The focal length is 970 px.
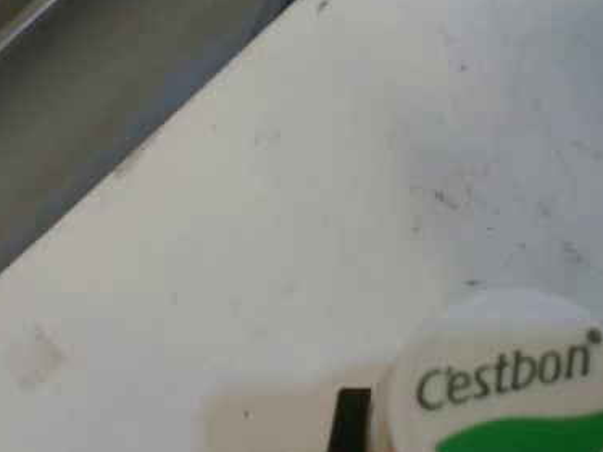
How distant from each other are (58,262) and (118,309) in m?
0.033

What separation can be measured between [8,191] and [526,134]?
0.437 m

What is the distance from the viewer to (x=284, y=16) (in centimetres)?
39.6

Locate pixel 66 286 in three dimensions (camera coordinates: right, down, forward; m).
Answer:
(-0.091, 0.024, 0.380)

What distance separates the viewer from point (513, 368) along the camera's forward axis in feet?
0.504

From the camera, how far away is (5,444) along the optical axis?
364 millimetres

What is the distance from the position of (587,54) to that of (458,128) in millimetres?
54

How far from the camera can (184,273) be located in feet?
1.216

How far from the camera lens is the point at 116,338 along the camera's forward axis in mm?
368

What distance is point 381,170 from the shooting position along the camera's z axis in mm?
365

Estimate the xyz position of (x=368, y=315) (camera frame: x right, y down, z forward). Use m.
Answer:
(0.024, 0.032, 0.349)

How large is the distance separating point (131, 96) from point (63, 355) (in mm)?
383

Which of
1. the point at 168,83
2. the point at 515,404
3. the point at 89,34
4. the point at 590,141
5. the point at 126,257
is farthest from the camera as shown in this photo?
the point at 168,83

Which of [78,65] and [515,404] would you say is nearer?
[515,404]

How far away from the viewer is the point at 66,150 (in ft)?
2.326

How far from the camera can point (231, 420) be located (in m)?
0.349

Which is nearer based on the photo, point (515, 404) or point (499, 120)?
point (515, 404)

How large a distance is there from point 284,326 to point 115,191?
91 millimetres

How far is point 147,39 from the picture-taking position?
691mm

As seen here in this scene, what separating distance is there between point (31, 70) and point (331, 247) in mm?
327

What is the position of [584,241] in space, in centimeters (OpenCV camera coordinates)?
(9.9, 0.5, 34.0)

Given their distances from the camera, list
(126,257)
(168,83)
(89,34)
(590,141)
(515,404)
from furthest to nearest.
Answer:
(168,83), (89,34), (126,257), (590,141), (515,404)

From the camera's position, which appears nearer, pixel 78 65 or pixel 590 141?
pixel 590 141
